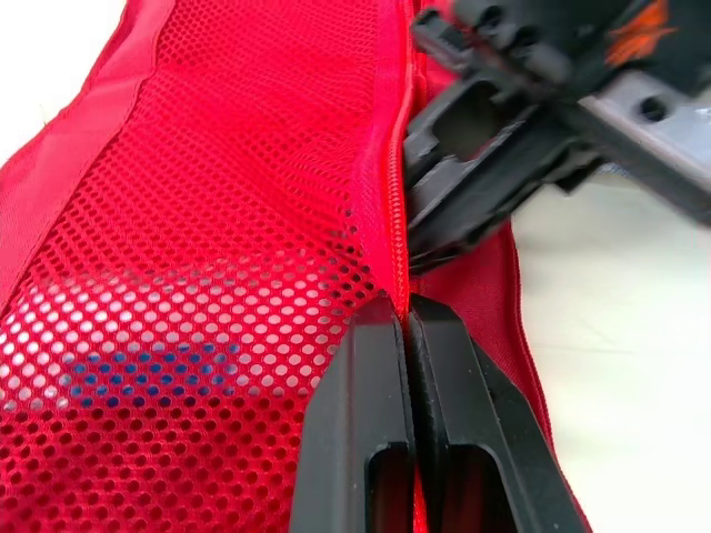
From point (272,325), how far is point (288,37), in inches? about 5.2 inches
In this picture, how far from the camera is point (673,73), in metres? about 0.083 metres
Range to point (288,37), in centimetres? about 18.4 centimetres
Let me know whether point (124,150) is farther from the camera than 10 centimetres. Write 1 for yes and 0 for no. 1
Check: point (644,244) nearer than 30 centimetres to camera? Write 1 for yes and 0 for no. 1
